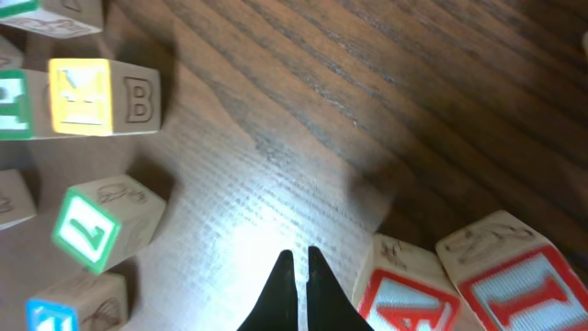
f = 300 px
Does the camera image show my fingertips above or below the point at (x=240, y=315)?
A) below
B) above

B

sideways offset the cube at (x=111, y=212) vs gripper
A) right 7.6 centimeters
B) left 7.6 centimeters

B

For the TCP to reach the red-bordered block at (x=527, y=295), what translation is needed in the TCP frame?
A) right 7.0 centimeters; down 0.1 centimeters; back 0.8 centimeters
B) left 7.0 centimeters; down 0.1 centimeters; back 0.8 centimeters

A

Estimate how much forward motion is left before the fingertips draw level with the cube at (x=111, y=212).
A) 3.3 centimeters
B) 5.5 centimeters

A

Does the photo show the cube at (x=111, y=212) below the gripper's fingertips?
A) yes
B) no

B

